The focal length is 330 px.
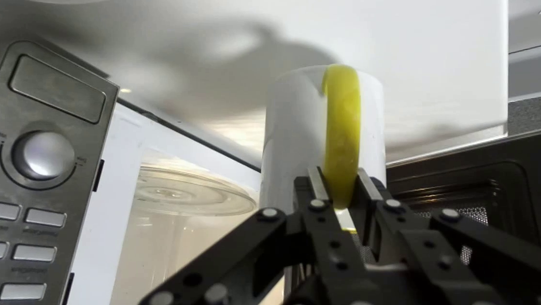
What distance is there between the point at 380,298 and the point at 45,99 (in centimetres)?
24.2

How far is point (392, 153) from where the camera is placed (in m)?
0.41

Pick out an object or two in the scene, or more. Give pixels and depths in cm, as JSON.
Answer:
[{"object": "mug", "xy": [311, 129], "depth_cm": 17.4}]

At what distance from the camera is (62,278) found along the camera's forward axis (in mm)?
219

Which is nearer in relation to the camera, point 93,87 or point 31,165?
point 31,165

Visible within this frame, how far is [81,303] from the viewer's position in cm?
25.4

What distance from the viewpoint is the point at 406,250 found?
9.8cm

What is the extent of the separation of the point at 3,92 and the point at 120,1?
0.302 ft

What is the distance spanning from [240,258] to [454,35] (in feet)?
0.65

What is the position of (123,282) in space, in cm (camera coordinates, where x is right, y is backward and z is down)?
(-26.9, -60.9, 23.9)

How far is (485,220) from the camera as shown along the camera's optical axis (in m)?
0.33

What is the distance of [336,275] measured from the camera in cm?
8.3

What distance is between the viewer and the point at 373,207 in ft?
0.44

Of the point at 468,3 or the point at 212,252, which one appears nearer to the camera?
the point at 212,252

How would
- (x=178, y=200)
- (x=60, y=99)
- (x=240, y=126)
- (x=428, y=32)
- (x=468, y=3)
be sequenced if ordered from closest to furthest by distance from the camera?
(x=468, y=3) → (x=428, y=32) → (x=60, y=99) → (x=240, y=126) → (x=178, y=200)

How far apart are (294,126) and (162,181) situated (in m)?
0.29

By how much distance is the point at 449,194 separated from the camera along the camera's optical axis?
359 millimetres

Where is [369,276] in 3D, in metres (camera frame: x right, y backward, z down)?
(0.025, -0.084, 0.031)
